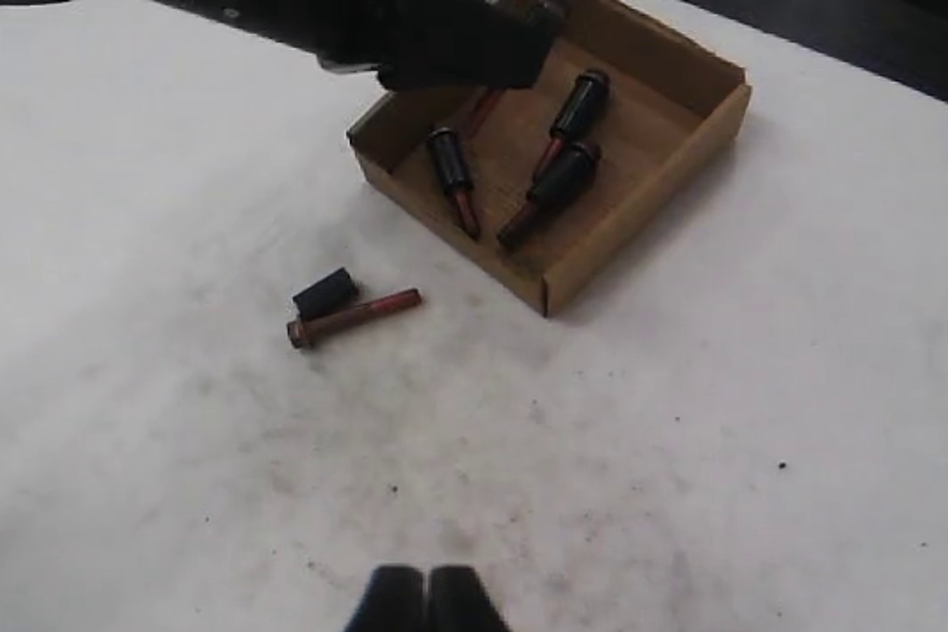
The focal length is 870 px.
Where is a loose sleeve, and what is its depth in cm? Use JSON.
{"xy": [323, 290], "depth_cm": 47.0}
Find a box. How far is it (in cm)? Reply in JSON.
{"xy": [652, 187], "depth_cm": 42.5}
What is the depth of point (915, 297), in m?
0.417
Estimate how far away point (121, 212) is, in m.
0.543
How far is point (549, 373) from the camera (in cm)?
44.0
